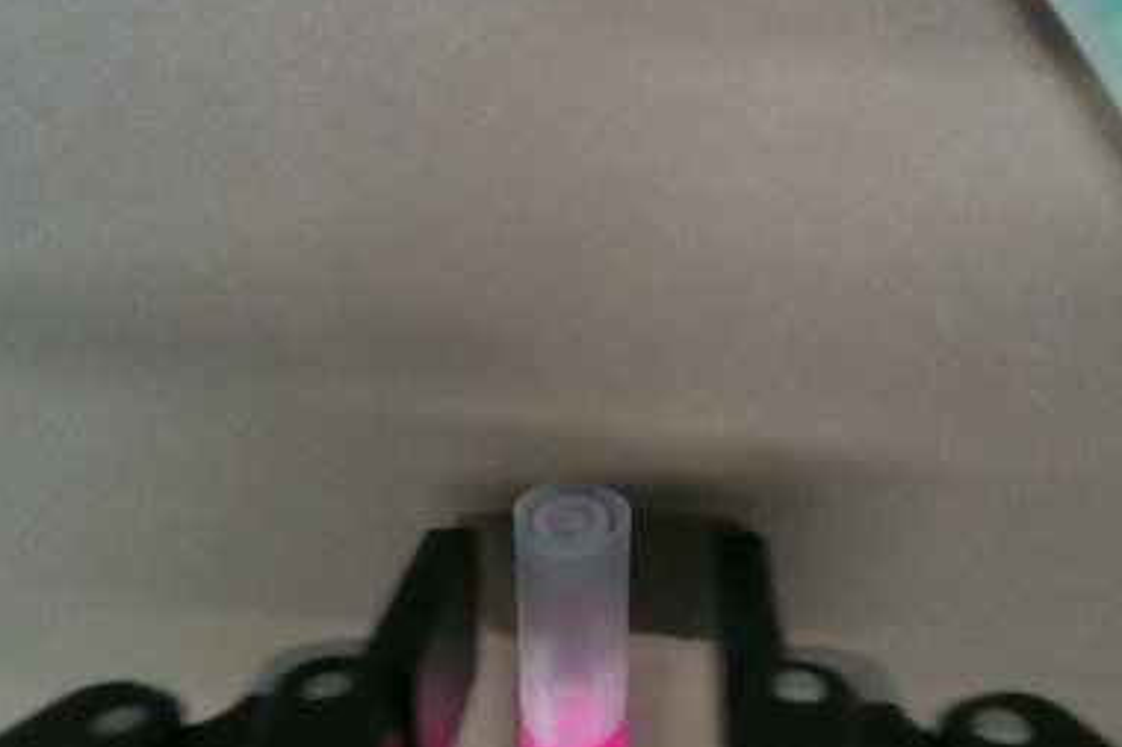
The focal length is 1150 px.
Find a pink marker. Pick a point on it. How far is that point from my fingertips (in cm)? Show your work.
Where the fingertips would meet: at (589, 646), depth ≈ 16.4 cm
Pink marker: at (568, 733), depth ≈ 16.1 cm
Ahead = object depth - fingertip depth = 16.1 - 16.4 = -0.3 cm
Right of the fingertips ≈ -0.3 cm
Down from the fingertips ≈ 1.1 cm
Distance = sqrt(ahead^2 + right^2 + down^2) = sqrt((-0.3)^2 + (-0.3)^2 + 1.1^2) = 1.2 cm
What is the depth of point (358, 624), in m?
0.167
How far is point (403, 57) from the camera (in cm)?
13.2
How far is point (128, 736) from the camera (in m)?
0.107
